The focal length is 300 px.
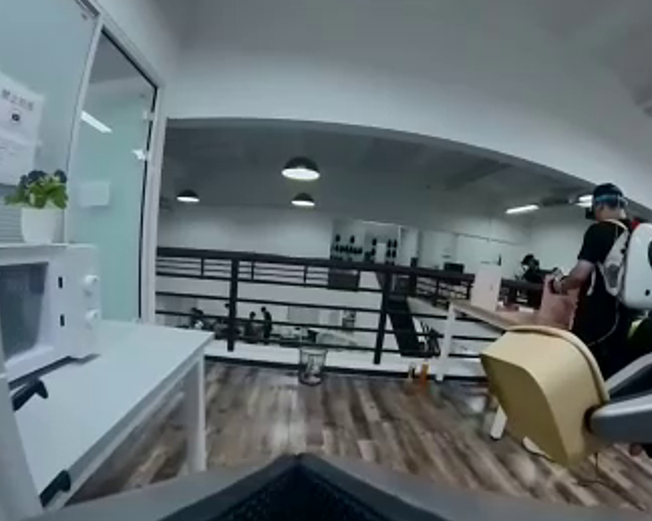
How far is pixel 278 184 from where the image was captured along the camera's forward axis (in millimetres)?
4219

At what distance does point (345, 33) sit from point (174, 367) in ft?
9.987

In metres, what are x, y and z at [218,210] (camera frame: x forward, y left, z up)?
(4.154, 1.508, 0.740)

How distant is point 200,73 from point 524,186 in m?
4.700

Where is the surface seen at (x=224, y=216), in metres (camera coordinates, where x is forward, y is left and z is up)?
(4.163, 1.422, 0.650)

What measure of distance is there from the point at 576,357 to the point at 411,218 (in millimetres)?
4355

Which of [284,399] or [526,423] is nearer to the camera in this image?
[526,423]

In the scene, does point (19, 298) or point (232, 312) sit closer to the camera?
point (19, 298)

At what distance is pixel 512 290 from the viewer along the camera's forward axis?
3014mm

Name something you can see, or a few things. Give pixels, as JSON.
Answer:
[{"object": "person", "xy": [600, 248]}]

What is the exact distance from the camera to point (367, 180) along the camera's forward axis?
14.114ft

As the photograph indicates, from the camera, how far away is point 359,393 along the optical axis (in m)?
2.168

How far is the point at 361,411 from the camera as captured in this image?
74.22 inches

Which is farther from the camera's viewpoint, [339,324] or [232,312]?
[339,324]

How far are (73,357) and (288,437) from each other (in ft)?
4.254

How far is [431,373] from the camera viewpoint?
2.602 meters

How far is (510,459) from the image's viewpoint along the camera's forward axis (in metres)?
1.408

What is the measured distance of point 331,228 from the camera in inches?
168.26
